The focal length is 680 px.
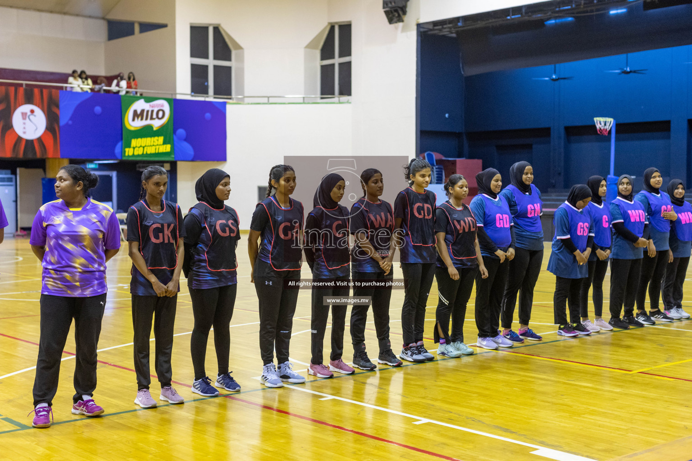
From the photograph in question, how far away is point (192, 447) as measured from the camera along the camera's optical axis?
161 inches

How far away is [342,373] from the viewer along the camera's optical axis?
600cm

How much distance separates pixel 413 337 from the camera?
6.45 metres

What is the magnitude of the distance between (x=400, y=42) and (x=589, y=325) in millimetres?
17519

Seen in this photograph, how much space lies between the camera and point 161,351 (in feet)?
16.4

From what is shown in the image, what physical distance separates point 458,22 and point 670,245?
14721 millimetres

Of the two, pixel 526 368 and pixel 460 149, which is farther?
pixel 460 149

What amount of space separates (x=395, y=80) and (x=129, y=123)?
9.27 metres

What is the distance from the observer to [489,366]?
6.28m

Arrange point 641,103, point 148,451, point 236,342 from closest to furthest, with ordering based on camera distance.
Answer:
1. point 148,451
2. point 236,342
3. point 641,103

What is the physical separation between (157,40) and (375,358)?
21991mm

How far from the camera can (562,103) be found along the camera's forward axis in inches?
918

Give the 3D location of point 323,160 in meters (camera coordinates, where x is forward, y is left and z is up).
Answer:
(25.05, 0.84, 2.56)

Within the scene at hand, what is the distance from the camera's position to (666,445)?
4.11 meters

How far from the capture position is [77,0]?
26.2m

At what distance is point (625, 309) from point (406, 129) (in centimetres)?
1625

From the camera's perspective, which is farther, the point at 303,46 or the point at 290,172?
the point at 303,46

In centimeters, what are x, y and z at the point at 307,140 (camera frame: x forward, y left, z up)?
(2566, 143, 340)

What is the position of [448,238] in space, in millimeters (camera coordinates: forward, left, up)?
(6594, -991, -76)

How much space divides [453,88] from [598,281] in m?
18.0

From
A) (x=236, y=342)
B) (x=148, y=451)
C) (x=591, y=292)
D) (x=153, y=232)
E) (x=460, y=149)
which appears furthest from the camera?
(x=460, y=149)

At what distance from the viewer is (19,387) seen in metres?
5.50

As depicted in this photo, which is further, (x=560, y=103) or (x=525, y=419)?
(x=560, y=103)
